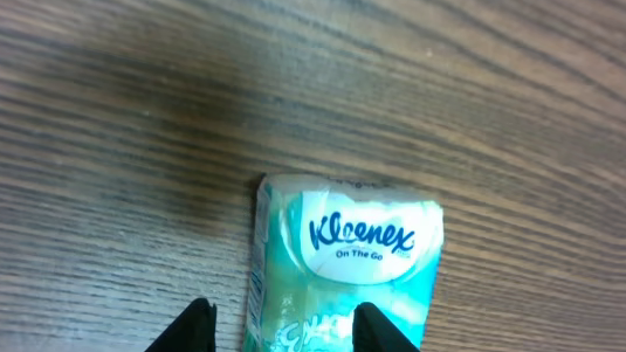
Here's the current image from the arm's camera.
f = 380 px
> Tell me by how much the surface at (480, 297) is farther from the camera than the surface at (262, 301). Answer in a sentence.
The range offset of the surface at (480, 297) beyond the surface at (262, 301) is 4.5 cm.
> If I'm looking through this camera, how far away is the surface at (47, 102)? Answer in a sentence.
Relative to the camera, the surface at (47, 102) sits at a depth of 10.0 cm.
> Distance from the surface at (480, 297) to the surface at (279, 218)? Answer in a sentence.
The surface at (480, 297) lies at a distance from the surface at (279, 218) of about 9.7 cm.
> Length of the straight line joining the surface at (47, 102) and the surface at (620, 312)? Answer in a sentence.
The straight-line distance between the surface at (47, 102) and the surface at (620, 312) is 23.3 cm.
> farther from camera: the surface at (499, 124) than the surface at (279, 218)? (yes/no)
Yes.
